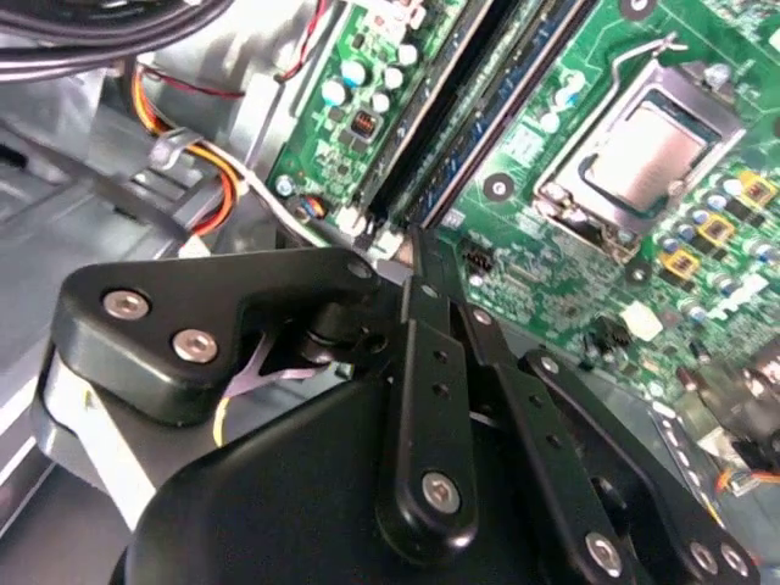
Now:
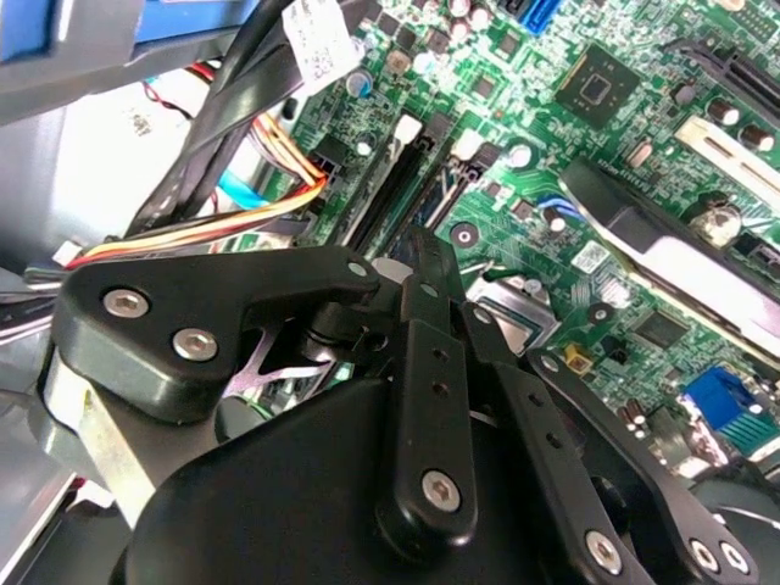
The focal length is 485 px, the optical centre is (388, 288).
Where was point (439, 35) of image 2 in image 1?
out of view
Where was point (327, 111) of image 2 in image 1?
out of view
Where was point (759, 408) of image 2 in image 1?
out of view
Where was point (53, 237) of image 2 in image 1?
hidden
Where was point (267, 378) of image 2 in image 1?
on the gripper
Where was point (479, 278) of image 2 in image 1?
[652, 61]
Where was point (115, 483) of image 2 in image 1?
on the gripper
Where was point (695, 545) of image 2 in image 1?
on the gripper
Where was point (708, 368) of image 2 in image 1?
out of view
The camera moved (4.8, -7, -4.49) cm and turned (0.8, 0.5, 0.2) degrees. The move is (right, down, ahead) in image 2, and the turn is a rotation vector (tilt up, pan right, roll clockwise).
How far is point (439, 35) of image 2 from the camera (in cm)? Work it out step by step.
Same point in image 1: out of view, so can't triangulate
Estimated depth ≈ 16.1 cm
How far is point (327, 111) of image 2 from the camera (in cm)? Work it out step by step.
Same point in image 1: out of view, so can't triangulate
Estimated depth ≈ 17.7 cm
